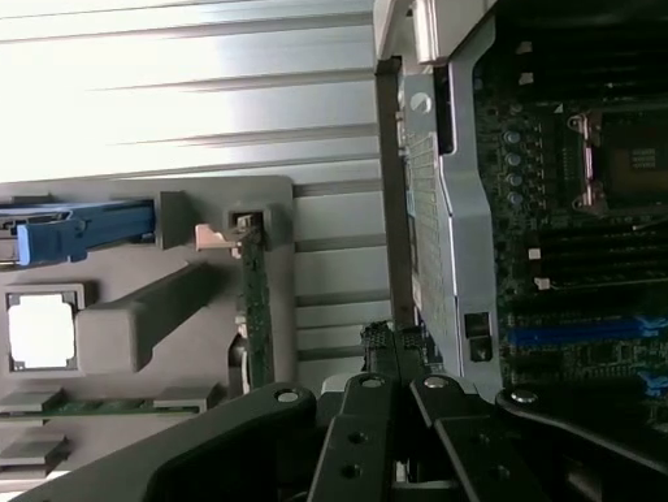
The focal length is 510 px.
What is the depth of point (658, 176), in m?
0.35
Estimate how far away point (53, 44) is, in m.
0.36
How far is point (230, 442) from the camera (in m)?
0.09
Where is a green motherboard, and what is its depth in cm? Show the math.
Pixel: (629, 141)
Endpoints: (627, 26), (627, 403)
Apparent size = 403 - 26 = 377 px
Physical size ≈ 26.1 cm
Distance from the camera = focal length * physical size / apparent size = 510 * 26.1 / 377 = 35.3 cm
